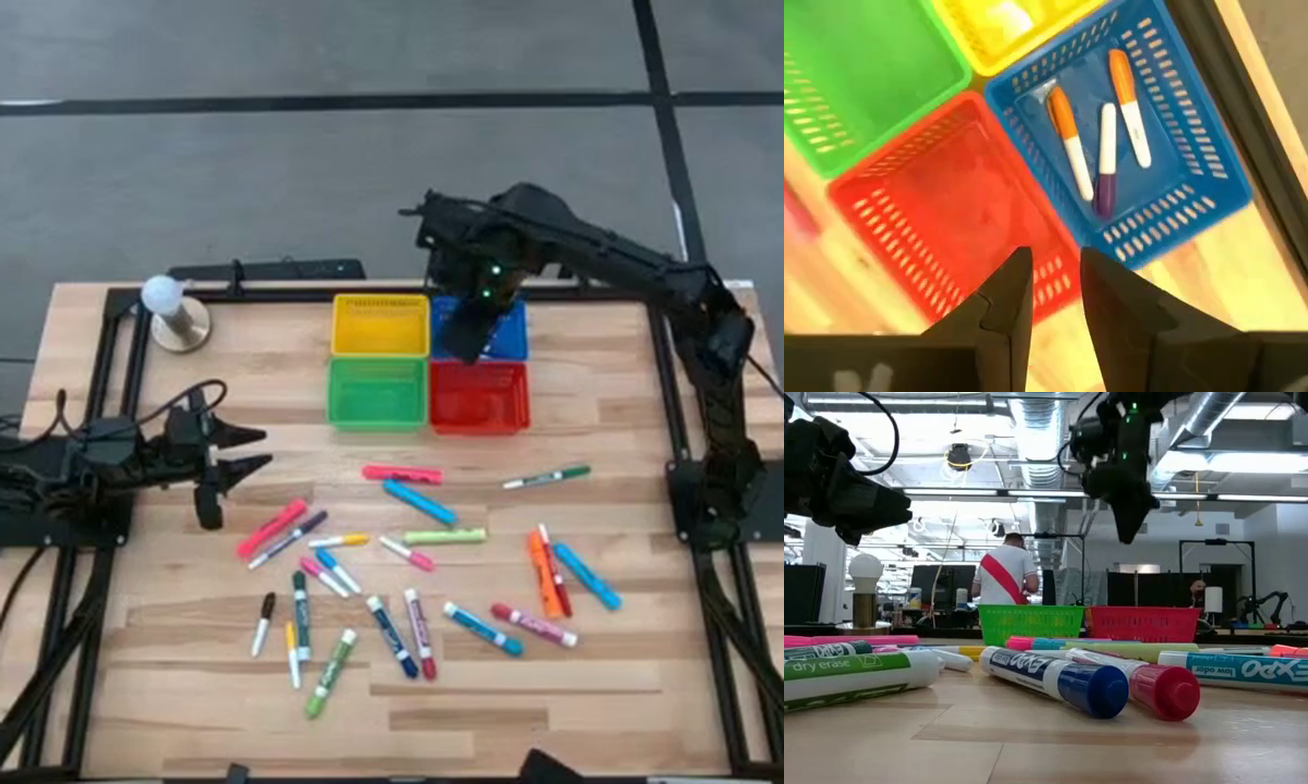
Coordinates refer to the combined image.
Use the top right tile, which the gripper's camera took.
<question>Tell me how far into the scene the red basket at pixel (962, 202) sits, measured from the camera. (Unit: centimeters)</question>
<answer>27.4 cm</answer>
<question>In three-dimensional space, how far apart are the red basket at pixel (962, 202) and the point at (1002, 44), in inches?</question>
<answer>4.7 in</answer>
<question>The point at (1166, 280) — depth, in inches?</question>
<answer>12.2 in</answer>
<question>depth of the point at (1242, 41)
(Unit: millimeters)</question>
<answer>267 mm</answer>
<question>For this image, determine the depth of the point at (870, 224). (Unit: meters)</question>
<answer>0.228 m</answer>
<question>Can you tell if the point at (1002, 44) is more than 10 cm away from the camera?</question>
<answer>yes</answer>
